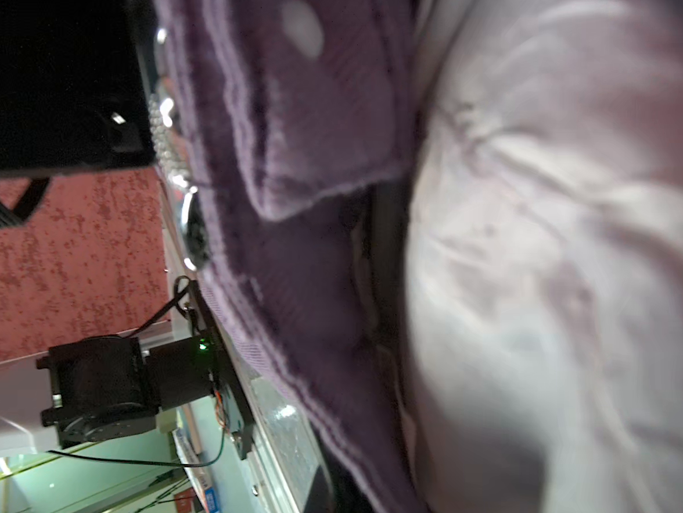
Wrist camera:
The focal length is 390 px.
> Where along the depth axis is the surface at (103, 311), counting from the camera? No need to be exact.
72cm
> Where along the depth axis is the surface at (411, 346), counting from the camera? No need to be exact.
8cm
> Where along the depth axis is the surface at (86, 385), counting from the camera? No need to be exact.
36cm
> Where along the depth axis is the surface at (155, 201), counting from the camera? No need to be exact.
66cm
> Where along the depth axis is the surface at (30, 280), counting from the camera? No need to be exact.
62cm
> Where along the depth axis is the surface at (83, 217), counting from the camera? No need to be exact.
62cm
